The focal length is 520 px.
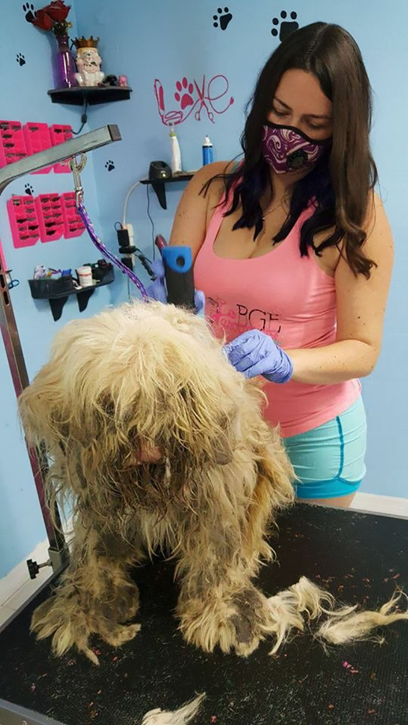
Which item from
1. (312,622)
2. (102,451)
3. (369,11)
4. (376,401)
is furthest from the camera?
(376,401)

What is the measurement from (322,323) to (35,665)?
89cm

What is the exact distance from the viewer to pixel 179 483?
78cm

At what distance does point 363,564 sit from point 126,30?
2.17 metres

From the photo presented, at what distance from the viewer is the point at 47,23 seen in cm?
193

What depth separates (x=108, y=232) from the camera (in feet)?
8.09

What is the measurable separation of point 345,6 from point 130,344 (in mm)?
1763

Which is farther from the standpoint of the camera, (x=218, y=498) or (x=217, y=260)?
(x=217, y=260)

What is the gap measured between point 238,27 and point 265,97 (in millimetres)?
1102

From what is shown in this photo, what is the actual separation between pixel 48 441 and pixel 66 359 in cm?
13

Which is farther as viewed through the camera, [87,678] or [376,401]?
[376,401]

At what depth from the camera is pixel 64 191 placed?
7.12ft

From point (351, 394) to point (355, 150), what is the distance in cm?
58

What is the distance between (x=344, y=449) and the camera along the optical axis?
1.28m

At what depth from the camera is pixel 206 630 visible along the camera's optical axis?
0.87 metres

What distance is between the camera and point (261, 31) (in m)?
1.94

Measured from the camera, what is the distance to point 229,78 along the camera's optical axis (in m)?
2.04

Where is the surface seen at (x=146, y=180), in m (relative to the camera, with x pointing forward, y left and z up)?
(2.21, 0.25, 0.78)

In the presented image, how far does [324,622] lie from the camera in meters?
0.88

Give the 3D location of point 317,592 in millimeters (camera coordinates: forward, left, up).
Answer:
(939, -206, -419)

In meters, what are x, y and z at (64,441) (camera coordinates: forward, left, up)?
(0.78, 0.21, -0.12)

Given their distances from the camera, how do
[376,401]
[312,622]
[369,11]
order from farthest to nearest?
[376,401]
[369,11]
[312,622]

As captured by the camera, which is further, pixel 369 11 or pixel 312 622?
pixel 369 11
